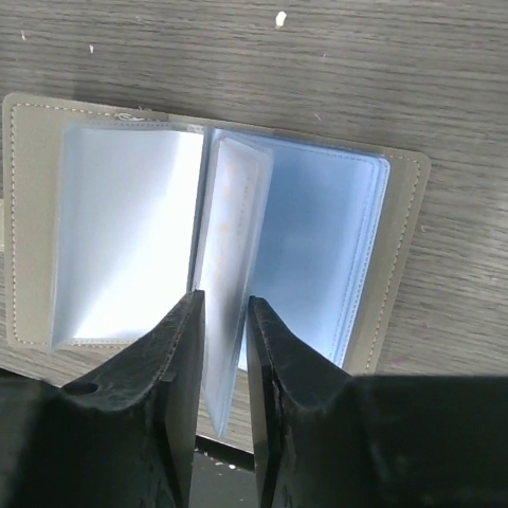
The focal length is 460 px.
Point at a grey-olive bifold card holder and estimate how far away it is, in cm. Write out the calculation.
Location: (163, 205)
Opposite edges: (3, 244), (391, 303)
Apparent size = √((391 - 3)² + (303 - 244)²) = 392 px
Physical size ≈ 15.4 cm
Distance = focal length × physical size / apparent size = 460 × 15.4 / 392 = 18.1 cm
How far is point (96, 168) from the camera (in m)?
0.165
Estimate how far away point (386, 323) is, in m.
0.184
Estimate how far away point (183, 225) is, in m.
0.181
